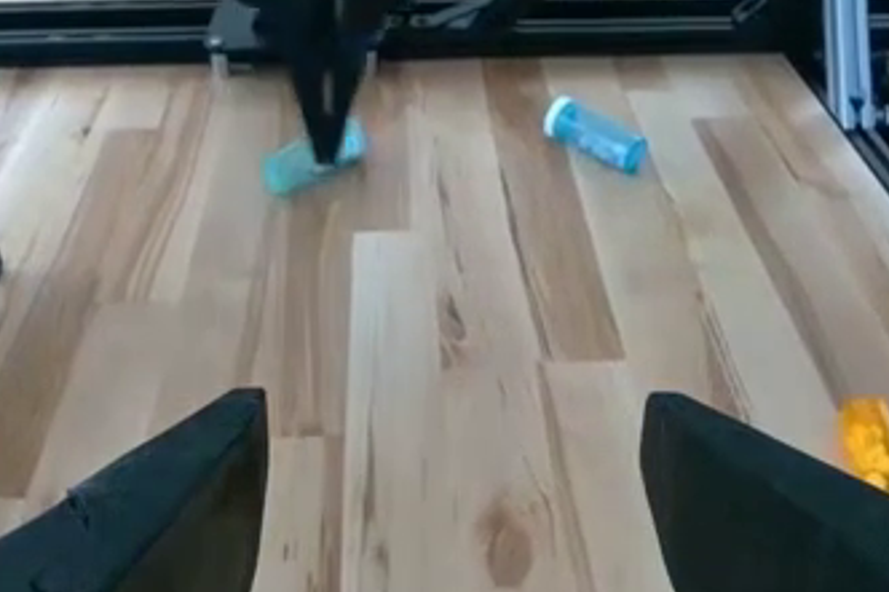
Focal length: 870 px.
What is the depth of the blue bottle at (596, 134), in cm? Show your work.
Actual size: about 6.4 cm
Edge pixels: (548, 112), (640, 155)
Size in pixels = sqrt((640 - 548)^2 + (155 - 112)^2) = 102 px
Distance from the camera = focal length * actual size / size in pixels = 870 * 6.4 / 102 = 54.6 cm
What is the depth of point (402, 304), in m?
0.443
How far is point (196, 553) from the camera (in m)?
0.076
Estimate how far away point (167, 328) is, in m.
0.432
